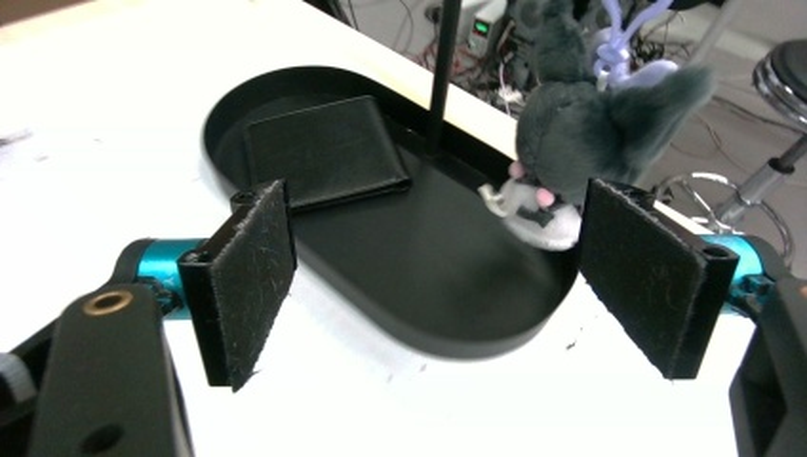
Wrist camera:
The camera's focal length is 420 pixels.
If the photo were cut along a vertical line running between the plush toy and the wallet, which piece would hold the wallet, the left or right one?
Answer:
left
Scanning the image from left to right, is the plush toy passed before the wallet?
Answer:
no
